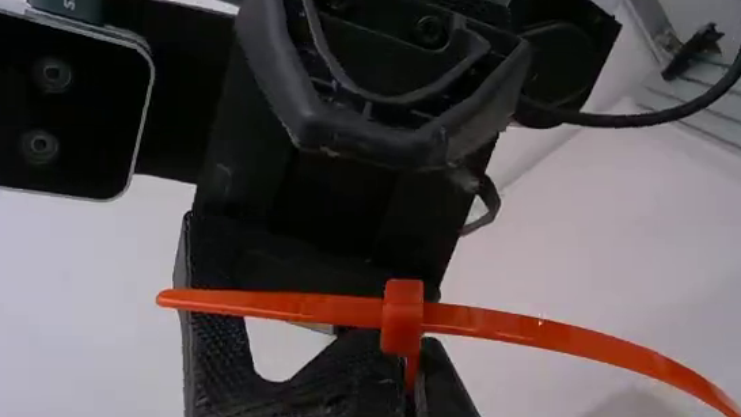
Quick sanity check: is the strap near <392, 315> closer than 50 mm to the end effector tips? yes
